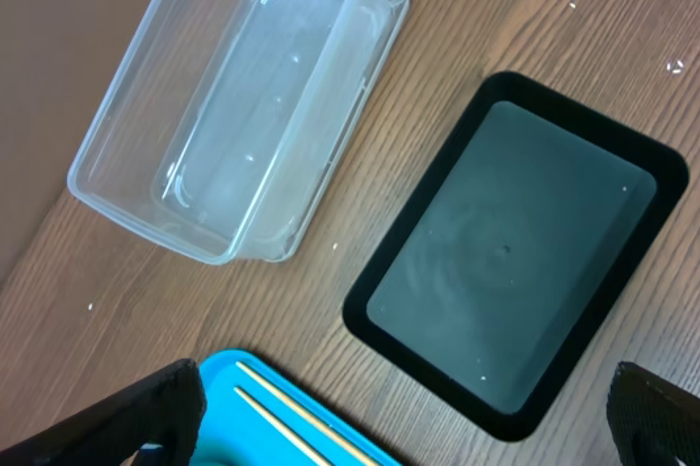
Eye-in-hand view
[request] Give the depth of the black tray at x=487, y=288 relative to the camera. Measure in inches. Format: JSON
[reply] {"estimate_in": 15.2}
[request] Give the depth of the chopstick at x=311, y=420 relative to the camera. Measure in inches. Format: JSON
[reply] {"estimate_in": 15.6}
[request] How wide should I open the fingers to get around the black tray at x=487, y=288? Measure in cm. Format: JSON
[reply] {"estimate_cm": 20.2}
